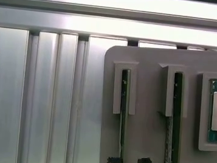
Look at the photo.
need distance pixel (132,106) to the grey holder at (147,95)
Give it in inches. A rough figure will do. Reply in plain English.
Going straight from pixel (132,106) to the grey holder at (147,95) covers 1 inch.
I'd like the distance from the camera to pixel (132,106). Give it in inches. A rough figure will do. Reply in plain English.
Pixel (132,106) has a depth from the camera of 6 inches.
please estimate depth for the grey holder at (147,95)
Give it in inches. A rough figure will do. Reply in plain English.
The distance from the camera to the grey holder at (147,95) comes out to 7 inches.
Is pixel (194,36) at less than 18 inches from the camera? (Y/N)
Y
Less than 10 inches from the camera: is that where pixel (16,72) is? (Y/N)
Y
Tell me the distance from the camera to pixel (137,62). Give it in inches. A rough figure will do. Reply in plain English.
In camera coordinates, pixel (137,62) has a depth of 7 inches.
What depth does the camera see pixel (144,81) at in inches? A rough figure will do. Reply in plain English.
As far as I can tell, pixel (144,81) is 7 inches from the camera.
